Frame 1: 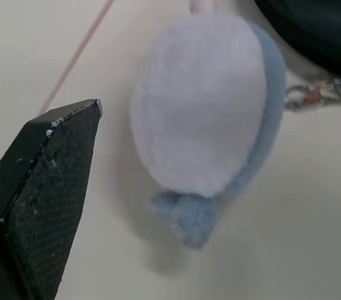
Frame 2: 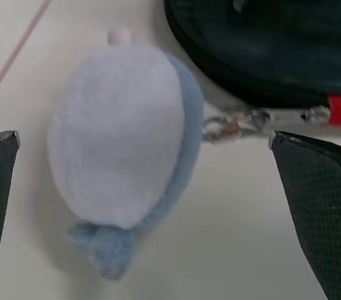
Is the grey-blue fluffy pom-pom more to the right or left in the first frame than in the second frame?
right

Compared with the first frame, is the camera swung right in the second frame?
yes

